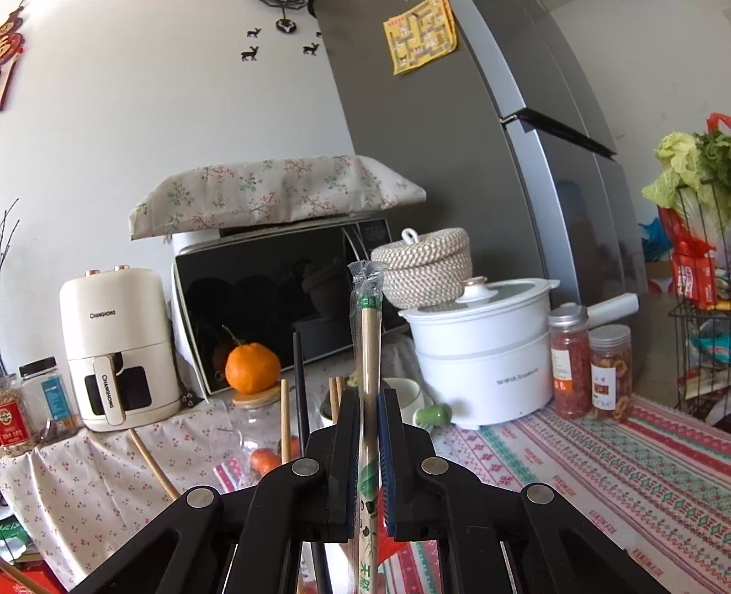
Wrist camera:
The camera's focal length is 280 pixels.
What distance is pixel <433, 435> from the camera at? Give it in metres. Answer: 0.473
What distance is pixel <401, 58> from the camera at? Give it in metres. Answer: 0.750
What distance is pixel <213, 414> from the camera at? Give it in metres. Answer: 0.558
What distance is pixel <429, 168> from the camera at? Give it in metres. Answer: 0.823
